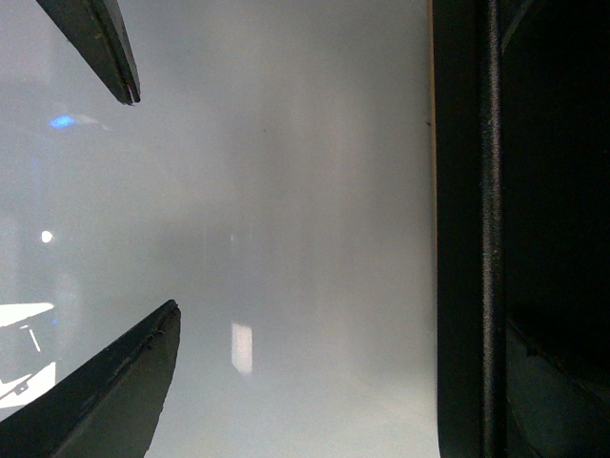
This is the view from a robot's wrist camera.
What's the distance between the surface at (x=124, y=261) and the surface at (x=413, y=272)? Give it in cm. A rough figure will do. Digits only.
19
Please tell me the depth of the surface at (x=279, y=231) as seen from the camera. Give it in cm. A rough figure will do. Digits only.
23
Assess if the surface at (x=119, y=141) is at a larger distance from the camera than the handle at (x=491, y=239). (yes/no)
yes
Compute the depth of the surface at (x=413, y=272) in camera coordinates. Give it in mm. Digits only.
269
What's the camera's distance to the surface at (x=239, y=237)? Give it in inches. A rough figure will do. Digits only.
9
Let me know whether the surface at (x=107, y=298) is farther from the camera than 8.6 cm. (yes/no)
yes
